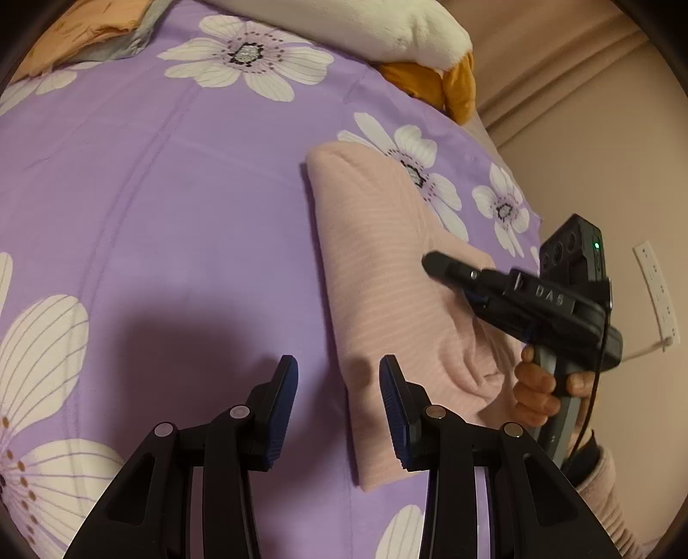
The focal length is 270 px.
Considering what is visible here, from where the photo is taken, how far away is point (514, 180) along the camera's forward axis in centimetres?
64.8

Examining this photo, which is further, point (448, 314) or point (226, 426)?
point (448, 314)

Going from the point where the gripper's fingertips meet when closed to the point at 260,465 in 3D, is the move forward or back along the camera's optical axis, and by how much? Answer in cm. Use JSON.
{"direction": "back", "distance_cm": 6.6}

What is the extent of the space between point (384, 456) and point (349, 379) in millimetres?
50

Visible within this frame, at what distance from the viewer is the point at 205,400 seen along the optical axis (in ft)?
0.356

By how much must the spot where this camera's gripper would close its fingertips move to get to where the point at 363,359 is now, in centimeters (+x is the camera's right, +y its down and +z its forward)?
(1.2, 0.1, 1.1)

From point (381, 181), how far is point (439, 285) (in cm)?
9.6

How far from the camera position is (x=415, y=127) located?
0.362 meters

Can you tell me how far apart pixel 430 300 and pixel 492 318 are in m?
0.061

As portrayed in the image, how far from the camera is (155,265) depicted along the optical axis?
11.6cm

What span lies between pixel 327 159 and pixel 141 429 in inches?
8.43

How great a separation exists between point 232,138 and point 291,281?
14.1 cm

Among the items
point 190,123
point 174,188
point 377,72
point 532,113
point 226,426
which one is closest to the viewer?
point 226,426

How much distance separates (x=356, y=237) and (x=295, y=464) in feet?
0.460

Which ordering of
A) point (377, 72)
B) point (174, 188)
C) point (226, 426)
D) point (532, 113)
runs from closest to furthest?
point (226, 426), point (174, 188), point (377, 72), point (532, 113)

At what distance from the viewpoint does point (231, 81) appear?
0.700 feet

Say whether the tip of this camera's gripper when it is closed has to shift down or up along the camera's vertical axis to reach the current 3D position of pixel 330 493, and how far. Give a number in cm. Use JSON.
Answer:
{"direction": "down", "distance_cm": 7.8}

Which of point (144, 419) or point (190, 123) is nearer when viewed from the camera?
point (144, 419)

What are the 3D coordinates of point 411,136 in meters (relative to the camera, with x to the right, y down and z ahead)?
(0.113, -0.262, 0.372)

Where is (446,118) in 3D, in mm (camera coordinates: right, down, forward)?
(194, -331, 387)

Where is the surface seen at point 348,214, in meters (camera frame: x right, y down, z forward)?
(0.004, -0.054, 0.172)

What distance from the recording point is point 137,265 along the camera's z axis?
112 mm

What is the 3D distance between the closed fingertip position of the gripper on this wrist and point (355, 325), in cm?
2.5

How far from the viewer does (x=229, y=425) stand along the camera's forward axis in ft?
0.225

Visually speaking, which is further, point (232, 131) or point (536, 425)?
point (232, 131)

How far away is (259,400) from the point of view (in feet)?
0.274

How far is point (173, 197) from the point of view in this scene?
0.442ft
